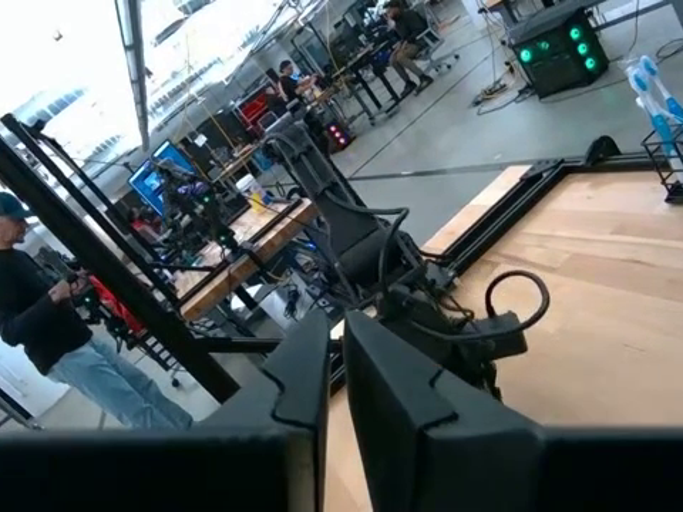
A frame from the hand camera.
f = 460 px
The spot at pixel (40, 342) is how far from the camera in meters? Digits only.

1.95

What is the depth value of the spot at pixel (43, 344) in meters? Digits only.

1.95

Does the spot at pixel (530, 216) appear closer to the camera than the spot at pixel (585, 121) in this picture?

Yes

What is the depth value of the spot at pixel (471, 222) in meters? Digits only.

0.98

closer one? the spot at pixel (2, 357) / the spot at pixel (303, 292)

spot at pixel (303, 292)

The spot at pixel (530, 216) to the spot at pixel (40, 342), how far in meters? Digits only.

2.06

